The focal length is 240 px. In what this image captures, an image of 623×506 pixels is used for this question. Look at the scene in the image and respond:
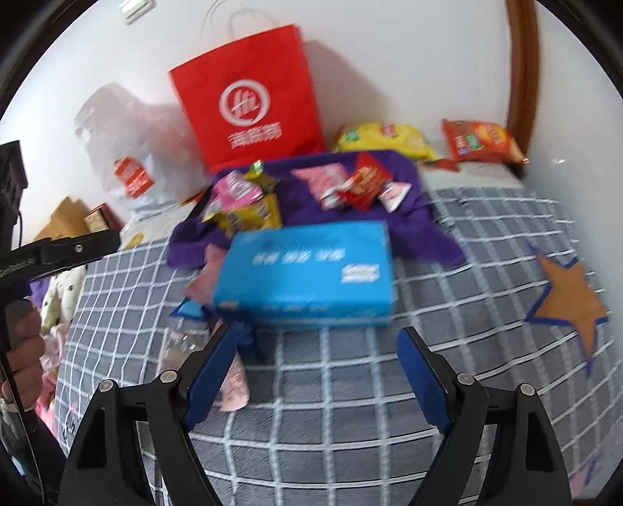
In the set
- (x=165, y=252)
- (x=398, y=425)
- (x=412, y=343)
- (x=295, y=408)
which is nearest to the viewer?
(x=412, y=343)

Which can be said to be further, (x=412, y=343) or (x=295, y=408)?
(x=295, y=408)

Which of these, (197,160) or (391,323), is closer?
(391,323)

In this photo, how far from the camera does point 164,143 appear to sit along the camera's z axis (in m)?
0.348

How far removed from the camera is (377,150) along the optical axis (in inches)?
14.25

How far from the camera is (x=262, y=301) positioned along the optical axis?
0.189 m

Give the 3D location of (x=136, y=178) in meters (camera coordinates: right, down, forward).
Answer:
(-0.367, -0.178, 0.365)

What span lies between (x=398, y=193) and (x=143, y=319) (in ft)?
1.246

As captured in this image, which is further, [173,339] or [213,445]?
[173,339]

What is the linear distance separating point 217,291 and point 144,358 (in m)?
0.151

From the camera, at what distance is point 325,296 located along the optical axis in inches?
7.06

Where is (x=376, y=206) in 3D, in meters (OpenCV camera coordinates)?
(0.079, -0.078, 0.305)

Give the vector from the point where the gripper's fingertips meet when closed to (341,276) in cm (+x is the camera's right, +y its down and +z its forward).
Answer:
(1.8, -2.8, 5.6)

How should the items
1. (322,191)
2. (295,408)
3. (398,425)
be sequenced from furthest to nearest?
(322,191) > (295,408) > (398,425)

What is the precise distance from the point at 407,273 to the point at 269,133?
0.318 meters

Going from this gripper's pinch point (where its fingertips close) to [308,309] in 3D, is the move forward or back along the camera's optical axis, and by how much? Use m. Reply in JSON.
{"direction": "forward", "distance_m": 0.056}

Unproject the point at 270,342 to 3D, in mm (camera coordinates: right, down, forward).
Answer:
(-44, 74, 222)

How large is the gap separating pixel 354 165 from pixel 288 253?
24.5cm

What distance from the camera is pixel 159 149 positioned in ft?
1.122

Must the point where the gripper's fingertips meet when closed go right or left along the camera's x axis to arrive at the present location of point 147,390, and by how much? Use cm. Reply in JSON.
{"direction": "left", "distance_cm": 5.7}

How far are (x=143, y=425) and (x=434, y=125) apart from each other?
714 millimetres

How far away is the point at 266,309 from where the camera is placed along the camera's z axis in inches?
7.52

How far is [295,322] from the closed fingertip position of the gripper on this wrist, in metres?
0.084

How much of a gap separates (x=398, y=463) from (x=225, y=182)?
0.365m

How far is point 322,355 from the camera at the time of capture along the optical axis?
0.672ft

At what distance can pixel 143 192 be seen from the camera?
0.390 m

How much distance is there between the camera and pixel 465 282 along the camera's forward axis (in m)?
0.217
